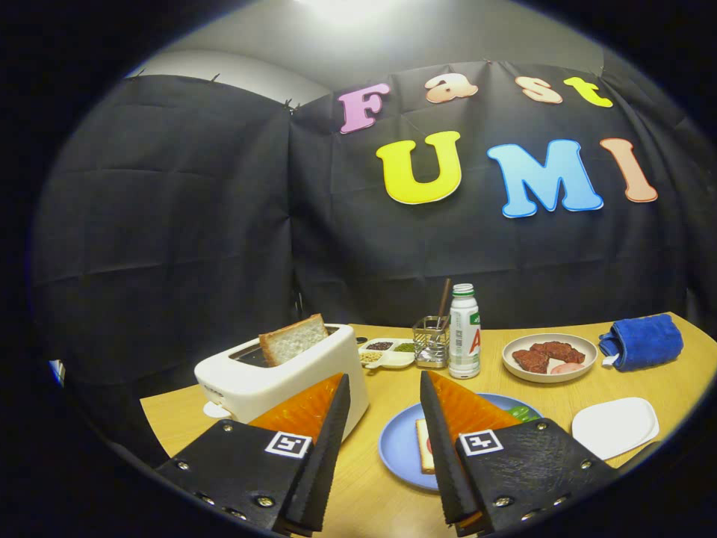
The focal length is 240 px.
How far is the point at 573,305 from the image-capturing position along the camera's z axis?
1.618ft

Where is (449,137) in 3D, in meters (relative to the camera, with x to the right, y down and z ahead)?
(0.303, -0.532, 0.670)

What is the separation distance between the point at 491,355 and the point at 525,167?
64.4cm

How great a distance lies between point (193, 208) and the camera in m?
0.66

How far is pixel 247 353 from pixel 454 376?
0.36 metres

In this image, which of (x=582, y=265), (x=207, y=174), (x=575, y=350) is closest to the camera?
(x=575, y=350)

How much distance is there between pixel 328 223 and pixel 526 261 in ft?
2.34

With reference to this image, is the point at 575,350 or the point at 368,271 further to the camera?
the point at 368,271

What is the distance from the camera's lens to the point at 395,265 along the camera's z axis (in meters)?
0.78

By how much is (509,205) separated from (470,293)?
0.43m

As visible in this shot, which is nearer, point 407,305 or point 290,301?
point 407,305

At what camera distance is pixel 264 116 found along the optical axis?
855 millimetres

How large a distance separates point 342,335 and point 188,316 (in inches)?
25.47

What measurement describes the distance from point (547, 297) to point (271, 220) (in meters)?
1.04

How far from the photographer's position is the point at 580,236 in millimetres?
472

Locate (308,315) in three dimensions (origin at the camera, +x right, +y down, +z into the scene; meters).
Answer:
(-0.212, 0.224, 0.985)

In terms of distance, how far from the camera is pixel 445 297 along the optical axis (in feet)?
1.71

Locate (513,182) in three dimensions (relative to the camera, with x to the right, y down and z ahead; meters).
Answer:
(0.466, -0.310, 0.577)

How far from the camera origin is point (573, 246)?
488mm

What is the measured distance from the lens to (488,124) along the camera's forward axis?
59.0cm

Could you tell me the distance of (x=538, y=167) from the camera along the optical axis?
524 mm

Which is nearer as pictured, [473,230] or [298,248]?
[473,230]

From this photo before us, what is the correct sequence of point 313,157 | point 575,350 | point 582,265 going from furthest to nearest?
point 313,157
point 582,265
point 575,350
